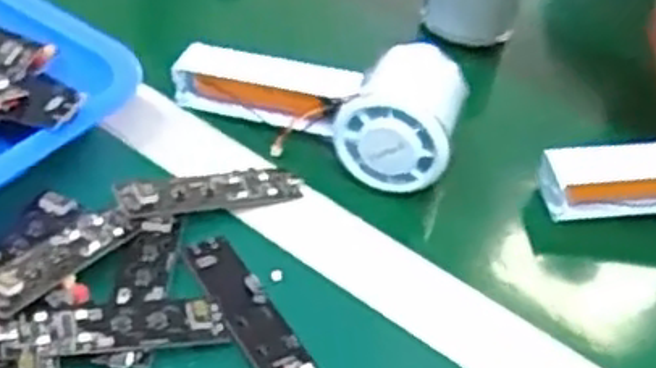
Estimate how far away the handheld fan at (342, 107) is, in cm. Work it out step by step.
Edges: (175, 95), (468, 95)
Real size ≈ 15.4 cm
Size in pixels = 468 - 175 = 293 px
Focal length ≈ 980 px
Depth = focal length · real size / size in pixels = 980 · 15.4 / 293 = 51.5 cm
